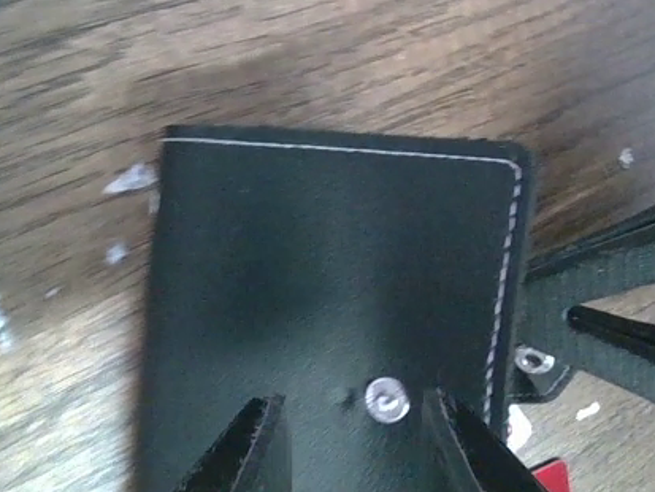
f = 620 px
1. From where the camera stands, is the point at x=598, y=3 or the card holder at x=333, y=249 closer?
Should be the card holder at x=333, y=249.
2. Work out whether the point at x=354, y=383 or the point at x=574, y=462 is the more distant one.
That's the point at x=574, y=462.
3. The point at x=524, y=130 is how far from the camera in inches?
About 6.7in from the camera.
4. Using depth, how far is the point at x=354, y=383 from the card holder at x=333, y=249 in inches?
Close to 1.0in.
